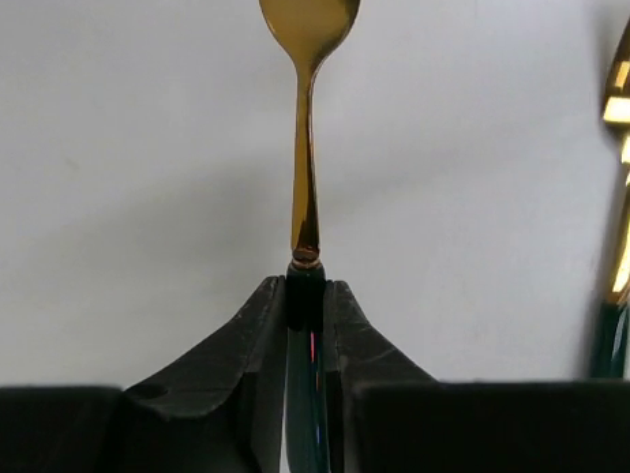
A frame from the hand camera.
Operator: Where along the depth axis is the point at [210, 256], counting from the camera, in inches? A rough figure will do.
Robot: 9 inches
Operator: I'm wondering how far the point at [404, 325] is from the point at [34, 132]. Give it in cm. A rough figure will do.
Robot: 17 centimetres
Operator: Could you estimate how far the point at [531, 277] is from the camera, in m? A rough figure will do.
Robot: 0.20 metres
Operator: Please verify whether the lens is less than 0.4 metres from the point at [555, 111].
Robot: yes
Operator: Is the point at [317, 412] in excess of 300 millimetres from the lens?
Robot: no
